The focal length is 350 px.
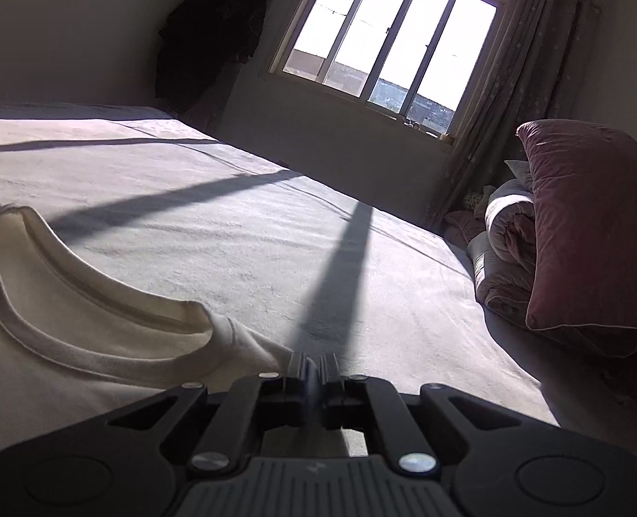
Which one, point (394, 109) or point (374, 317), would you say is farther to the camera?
point (394, 109)

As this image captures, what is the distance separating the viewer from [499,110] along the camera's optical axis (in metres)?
1.824

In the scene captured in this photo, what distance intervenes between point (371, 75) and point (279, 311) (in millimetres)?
2352

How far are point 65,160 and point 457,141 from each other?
2.077m

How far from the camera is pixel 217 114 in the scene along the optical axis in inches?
91.38

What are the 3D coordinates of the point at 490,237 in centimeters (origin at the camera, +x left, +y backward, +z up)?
(-39.6, -74.8, 5.3)

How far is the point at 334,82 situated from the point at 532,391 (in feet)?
7.896

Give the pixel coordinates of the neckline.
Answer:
[72, 309]

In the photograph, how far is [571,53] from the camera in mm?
1634

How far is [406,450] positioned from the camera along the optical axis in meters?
0.059

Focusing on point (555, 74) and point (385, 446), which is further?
point (555, 74)

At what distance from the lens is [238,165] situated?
102.8 cm

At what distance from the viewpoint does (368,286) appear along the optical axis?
0.516 m

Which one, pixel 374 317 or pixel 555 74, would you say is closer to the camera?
pixel 374 317

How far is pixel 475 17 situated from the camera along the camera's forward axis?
196.8 cm

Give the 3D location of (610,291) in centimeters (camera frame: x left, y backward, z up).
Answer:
(-49.2, -44.3, -4.8)

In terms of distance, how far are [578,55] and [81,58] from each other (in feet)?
10.052

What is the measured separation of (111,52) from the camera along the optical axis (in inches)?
60.06
